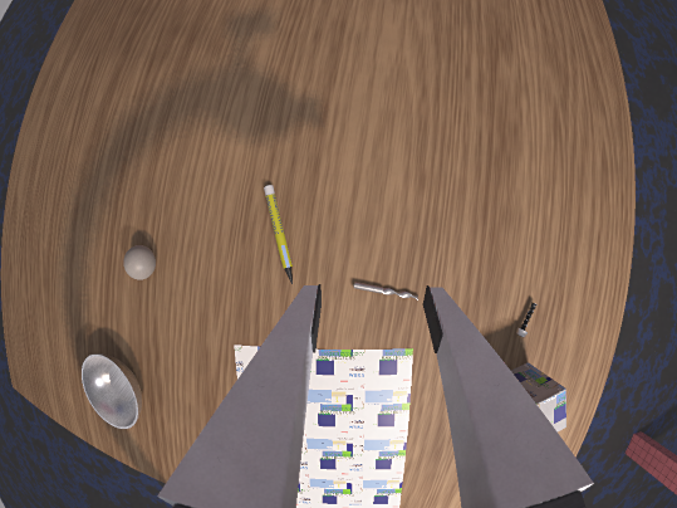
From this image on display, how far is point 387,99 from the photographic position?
33.4cm

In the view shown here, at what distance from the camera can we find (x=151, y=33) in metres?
0.351

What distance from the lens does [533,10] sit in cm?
31.5

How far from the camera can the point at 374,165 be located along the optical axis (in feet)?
1.106

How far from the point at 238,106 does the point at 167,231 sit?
17.9 centimetres

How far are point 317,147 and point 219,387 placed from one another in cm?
31.7

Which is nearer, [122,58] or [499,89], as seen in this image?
[499,89]

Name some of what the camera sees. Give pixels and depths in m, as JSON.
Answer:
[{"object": "ball", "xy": [140, 262], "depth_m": 0.318}, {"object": "pen", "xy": [279, 230], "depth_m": 0.334}, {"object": "bolt", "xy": [526, 321], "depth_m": 0.320}, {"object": "bowl", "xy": [112, 390], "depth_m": 0.361}]

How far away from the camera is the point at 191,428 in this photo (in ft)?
1.178

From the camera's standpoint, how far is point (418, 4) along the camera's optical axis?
1.074ft

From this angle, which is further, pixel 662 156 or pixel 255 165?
pixel 662 156

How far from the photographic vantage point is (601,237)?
1.051ft

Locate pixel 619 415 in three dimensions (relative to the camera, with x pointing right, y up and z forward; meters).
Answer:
(1.554, -0.904, 1.068)

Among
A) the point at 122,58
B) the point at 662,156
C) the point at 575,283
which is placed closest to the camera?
the point at 575,283

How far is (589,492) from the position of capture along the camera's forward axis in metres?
1.082

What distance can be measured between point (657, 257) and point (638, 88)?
0.970 m

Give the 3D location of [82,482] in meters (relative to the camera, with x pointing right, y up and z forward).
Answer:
(-1.864, -1.650, 1.285)

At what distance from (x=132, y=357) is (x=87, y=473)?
2177 mm
